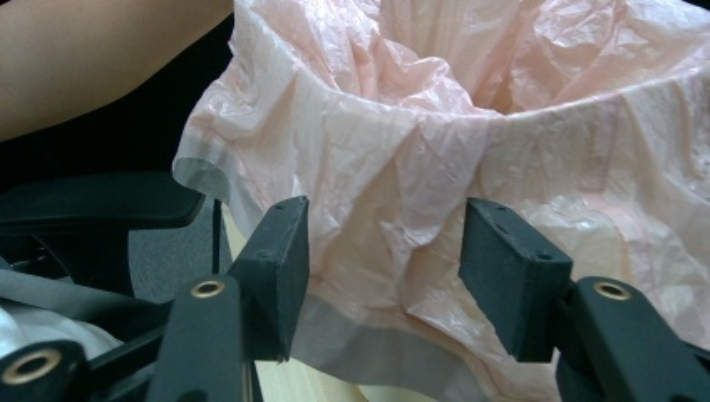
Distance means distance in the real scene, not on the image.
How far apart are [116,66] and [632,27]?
0.39 meters

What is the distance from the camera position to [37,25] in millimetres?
310

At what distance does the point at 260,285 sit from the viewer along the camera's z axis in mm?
69

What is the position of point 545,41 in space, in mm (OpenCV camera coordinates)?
(102, -85, 193)

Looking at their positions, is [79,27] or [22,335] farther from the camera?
[79,27]

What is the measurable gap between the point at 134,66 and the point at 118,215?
0.573ft

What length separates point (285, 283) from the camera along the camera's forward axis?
0.241 ft

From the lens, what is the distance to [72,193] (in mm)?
445

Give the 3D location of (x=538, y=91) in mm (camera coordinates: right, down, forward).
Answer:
(99, -59, 195)

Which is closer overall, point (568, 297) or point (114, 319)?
point (568, 297)

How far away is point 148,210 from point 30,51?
7.22 inches

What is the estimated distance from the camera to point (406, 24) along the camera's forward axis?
228 mm

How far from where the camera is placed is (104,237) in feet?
1.51

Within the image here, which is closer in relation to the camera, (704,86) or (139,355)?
(139,355)

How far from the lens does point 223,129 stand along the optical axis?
0.529 feet

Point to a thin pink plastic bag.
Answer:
(419, 143)

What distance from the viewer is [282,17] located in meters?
0.17

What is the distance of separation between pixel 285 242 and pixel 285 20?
0.432 ft
